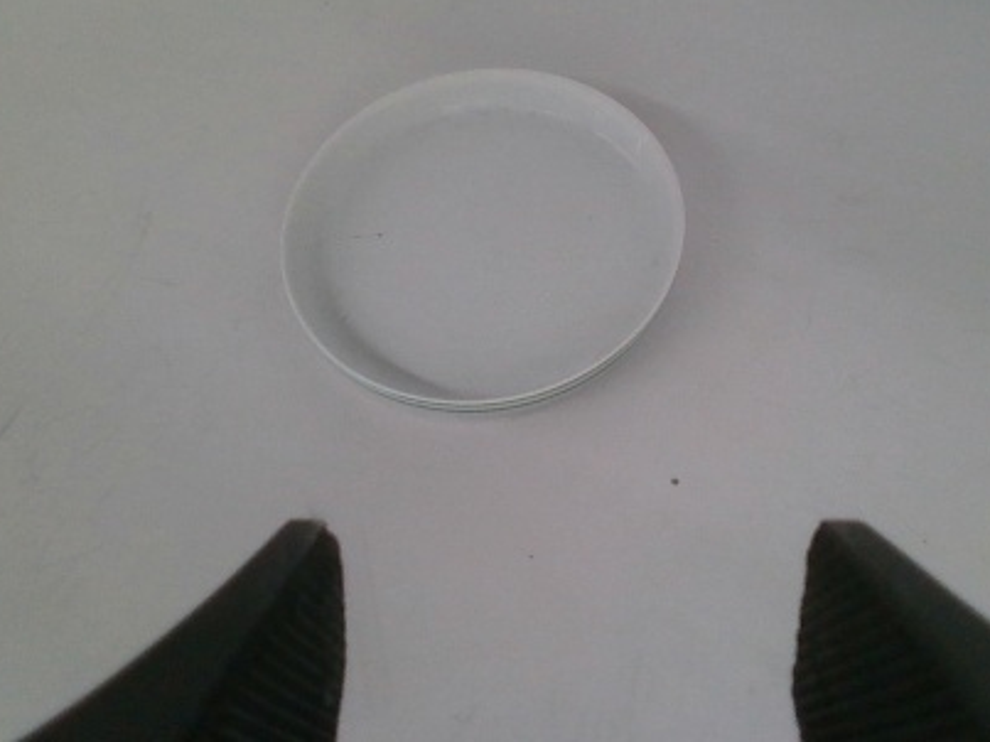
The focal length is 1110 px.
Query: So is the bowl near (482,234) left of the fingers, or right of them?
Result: Left, I think.
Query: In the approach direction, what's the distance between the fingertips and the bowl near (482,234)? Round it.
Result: Looks like 16 inches.
